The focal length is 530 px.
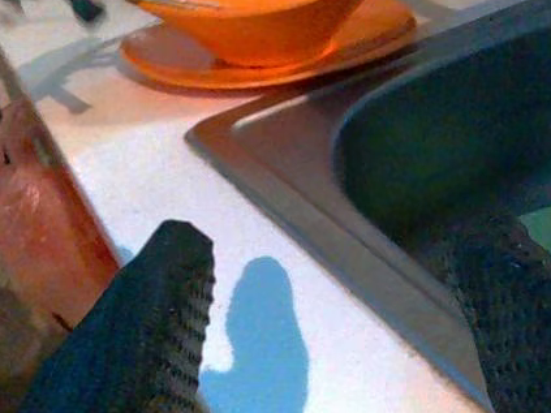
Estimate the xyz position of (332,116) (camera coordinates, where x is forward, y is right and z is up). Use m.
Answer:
(0.323, 0.036, 0.056)

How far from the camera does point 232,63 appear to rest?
37.8cm

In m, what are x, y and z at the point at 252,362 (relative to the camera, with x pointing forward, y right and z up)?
(0.191, -0.008, -0.056)

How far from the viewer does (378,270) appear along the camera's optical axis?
0.695 ft

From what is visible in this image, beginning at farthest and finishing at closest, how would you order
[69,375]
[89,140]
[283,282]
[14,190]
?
[14,190]
[89,140]
[283,282]
[69,375]

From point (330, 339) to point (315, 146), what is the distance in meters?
0.134

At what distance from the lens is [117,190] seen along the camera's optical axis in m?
0.291

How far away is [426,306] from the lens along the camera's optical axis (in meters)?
0.193

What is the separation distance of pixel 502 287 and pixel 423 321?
0.371 ft

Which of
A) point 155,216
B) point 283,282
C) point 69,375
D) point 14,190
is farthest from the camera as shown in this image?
point 14,190

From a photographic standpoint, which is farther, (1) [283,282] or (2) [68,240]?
(2) [68,240]

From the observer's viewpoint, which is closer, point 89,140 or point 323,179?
point 323,179

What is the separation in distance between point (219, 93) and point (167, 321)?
12.00 inches

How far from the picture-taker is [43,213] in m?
0.569

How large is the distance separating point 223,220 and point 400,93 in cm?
16.9

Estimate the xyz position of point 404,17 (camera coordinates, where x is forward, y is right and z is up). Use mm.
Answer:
(411, 104, 152)

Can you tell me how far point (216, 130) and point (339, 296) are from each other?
0.151 metres

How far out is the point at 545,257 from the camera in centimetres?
7.8

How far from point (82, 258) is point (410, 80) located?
0.425 metres

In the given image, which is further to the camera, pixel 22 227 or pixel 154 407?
pixel 22 227

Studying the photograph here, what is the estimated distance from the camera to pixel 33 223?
1.870 feet

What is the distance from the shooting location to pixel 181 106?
14.13 inches

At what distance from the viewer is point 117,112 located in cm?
36.7
